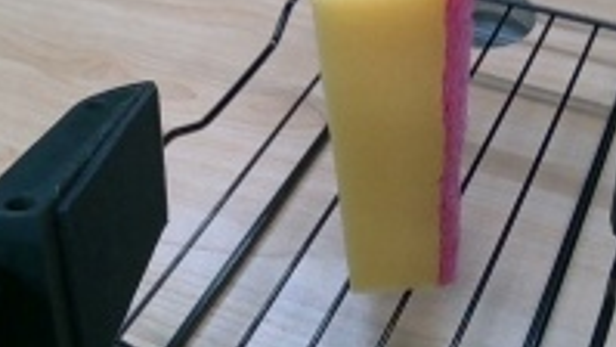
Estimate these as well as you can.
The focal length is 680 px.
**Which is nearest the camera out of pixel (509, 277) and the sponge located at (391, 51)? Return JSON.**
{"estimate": "sponge located at (391, 51)"}

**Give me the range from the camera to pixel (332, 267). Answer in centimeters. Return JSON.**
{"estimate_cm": 24.8}

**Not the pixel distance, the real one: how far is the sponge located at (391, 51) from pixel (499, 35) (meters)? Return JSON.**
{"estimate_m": 0.199}

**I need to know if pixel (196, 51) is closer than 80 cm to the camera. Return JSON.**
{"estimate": true}

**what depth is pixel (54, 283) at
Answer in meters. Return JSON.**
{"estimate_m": 0.071}

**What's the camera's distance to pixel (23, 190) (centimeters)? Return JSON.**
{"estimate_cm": 7.2}

